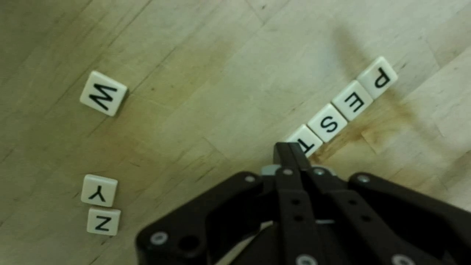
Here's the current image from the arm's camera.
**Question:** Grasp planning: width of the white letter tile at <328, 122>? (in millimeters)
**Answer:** 19 mm

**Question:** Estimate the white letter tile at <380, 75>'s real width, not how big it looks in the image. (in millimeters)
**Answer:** 19 mm

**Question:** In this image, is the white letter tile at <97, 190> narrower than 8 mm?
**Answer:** no

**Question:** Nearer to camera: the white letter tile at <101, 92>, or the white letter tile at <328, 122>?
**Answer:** the white letter tile at <101, 92>

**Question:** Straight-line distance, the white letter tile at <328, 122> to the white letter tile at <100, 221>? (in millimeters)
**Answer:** 158 mm

